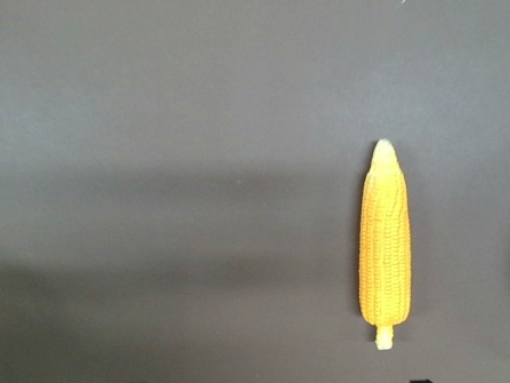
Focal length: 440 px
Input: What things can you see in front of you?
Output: I can see an ear of corn on a plain grey surface, with a bit of something dark at the bottom edge.
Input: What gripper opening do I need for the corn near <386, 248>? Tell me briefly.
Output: 4.9 cm or so.
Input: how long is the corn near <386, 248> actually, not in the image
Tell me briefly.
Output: Estimated 20.4 cm.
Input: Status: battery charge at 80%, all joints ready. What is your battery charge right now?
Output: My battery charge is at 80%.
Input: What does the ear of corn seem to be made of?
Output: Possibly plastic, like a toy
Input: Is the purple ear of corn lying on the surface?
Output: There is an ear of corn lying on the surface, but it's yellow rather than purple.
